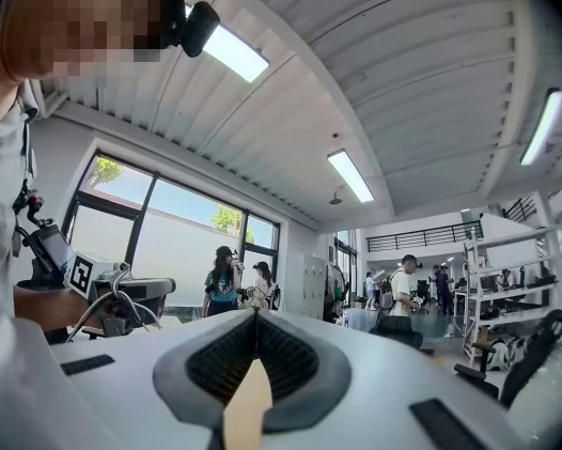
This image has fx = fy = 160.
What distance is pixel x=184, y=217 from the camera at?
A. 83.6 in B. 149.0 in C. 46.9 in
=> A.
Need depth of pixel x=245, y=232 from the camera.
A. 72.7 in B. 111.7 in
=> B.
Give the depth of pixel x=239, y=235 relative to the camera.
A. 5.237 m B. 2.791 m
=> B.
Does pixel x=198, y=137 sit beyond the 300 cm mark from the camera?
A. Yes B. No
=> B.
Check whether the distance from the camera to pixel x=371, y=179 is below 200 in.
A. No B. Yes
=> B.
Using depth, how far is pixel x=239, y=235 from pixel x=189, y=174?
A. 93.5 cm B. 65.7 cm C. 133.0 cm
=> C.
